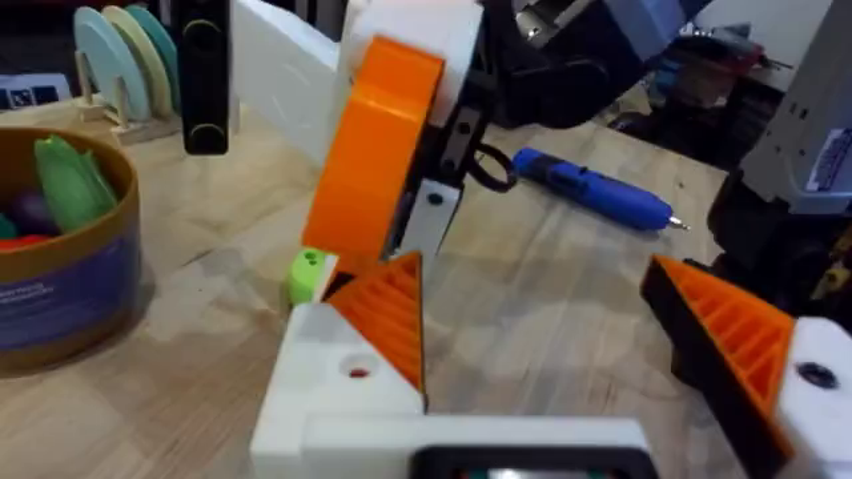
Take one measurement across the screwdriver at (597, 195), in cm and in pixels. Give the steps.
True size ≈ 4.5 cm
Endpoints: (592, 210), (606, 176)
Size in the image = √((606 − 592)² + (210 − 176)²) = 37 px
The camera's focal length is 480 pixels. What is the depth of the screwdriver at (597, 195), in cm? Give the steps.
Depth = focal length × true size ÷ size in the image = 480 × 4.5 ÷ 37 = 58.4 cm
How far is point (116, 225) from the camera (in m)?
0.28
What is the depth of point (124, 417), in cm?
28.1
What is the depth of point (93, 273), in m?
0.27
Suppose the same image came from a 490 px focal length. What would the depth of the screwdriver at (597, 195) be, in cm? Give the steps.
Depth = focal length × true size ÷ size in the image = 490 × 4.5 ÷ 37 = 59.6 cm
